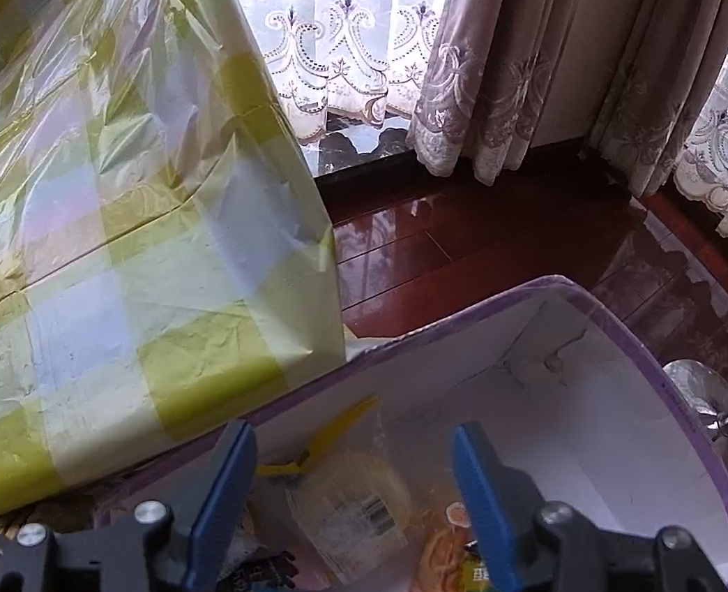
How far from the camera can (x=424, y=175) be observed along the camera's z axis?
4.092ft

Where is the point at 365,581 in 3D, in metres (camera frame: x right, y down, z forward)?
(0.001, 0.184, 0.234)

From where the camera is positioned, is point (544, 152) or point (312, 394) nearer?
point (312, 394)

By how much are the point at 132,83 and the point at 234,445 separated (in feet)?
0.932

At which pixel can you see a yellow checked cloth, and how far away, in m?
(70, 234), 0.212 m

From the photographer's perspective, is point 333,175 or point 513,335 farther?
point 333,175

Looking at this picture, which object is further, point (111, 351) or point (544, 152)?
point (544, 152)

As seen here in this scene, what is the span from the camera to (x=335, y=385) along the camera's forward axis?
0.695 feet

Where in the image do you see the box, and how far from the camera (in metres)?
(656,378), 0.218 metres

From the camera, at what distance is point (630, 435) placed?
0.244m

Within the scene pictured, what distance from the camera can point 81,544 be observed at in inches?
2.37

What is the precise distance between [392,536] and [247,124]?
241mm

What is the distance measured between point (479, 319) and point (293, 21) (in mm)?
858

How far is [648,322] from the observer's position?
1.117 m

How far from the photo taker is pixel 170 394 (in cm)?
16.4

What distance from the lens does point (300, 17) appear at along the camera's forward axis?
79.5 cm

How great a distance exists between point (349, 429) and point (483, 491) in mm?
165

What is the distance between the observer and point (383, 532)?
0.220m

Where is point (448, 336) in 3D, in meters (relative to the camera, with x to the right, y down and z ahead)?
(0.047, 0.022, 0.235)
